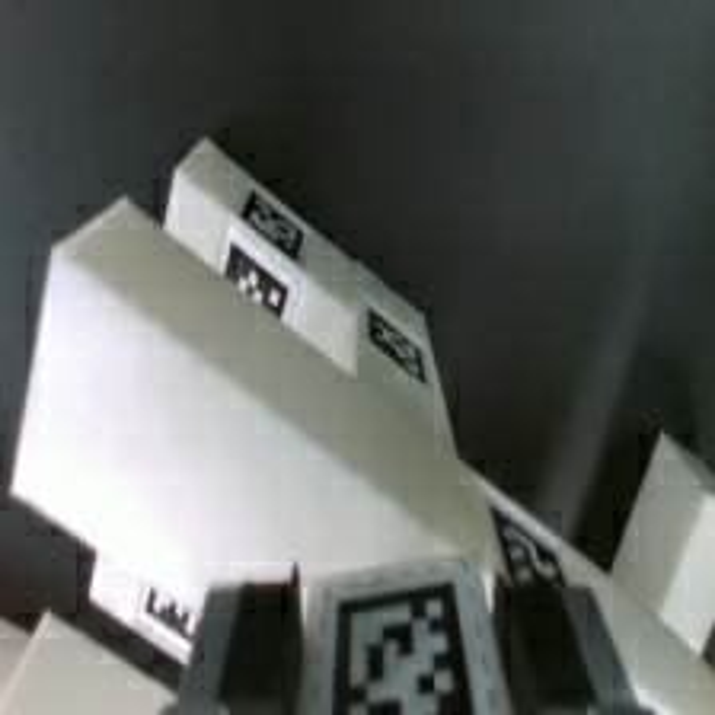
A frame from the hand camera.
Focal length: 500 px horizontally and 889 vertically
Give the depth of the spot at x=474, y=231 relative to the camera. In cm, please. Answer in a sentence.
The z-distance from the camera to the spot at x=474, y=231 is 19.2 cm.

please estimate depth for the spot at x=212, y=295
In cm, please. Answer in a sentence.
The distance between the lens and the spot at x=212, y=295 is 10.7 cm.

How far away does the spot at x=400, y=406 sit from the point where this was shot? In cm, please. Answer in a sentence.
The distance between the lens and the spot at x=400, y=406 is 12.6 cm.

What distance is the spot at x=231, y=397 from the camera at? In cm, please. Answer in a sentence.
Looking through the camera, the spot at x=231, y=397 is about 9.4 cm away.

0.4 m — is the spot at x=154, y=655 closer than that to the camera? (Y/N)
Y.

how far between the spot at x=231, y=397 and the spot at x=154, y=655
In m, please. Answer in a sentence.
The straight-line distance between the spot at x=231, y=397 and the spot at x=154, y=655 is 0.156 m.

